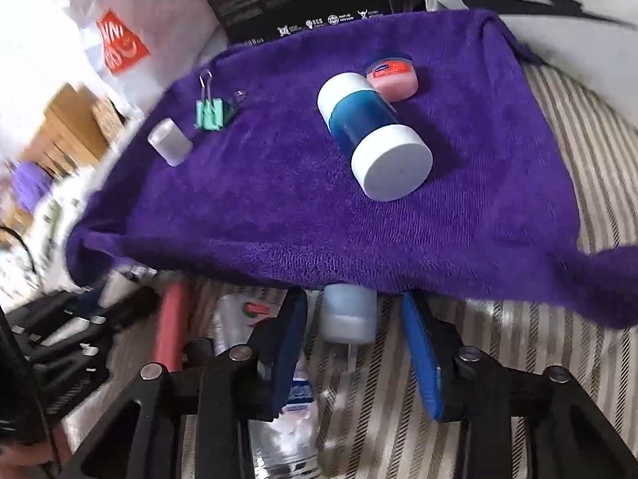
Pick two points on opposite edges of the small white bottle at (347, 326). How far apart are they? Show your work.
Actual size ~ 2.2 cm
Opposite edges: (320, 323), (376, 331)
Size in pixels = sqrt((376 - 320)**2 + (331 - 323)**2) = 57 px
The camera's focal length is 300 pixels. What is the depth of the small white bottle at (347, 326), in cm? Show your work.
Distance = focal length * actual size / size in pixels = 300 * 2.2 / 57 = 11.6 cm
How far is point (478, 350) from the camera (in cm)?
7.7
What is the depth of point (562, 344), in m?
0.095
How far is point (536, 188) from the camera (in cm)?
9.9
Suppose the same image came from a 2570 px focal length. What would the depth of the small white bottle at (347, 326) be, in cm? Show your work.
Distance = focal length * actual size / size in pixels = 2570 * 2.2 / 57 = 99.2 cm
